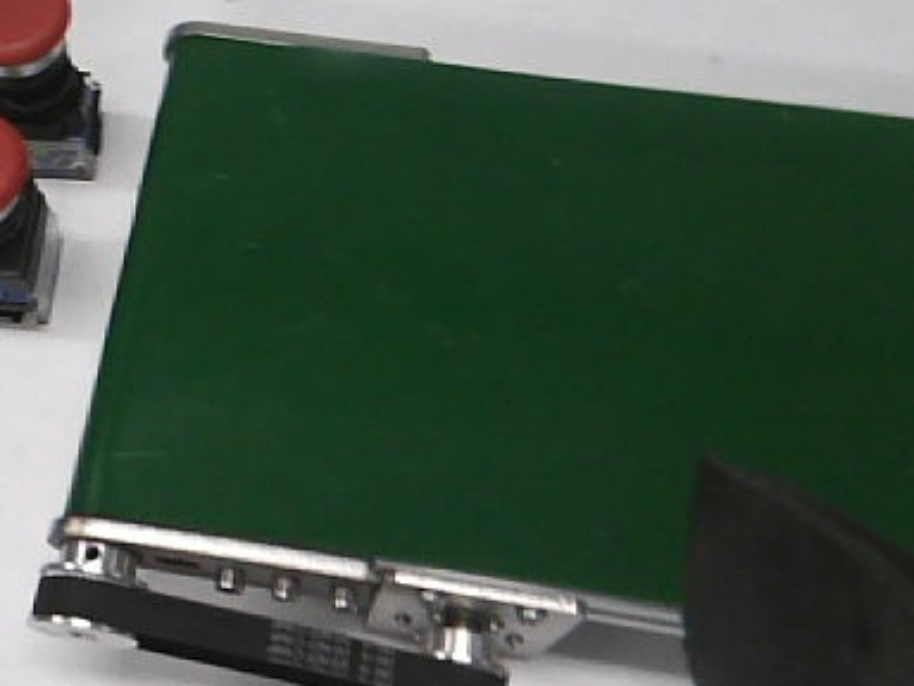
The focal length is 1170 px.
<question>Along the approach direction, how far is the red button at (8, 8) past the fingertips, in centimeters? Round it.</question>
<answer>Still 27 centimeters.</answer>
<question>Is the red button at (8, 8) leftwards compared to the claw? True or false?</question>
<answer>True</answer>
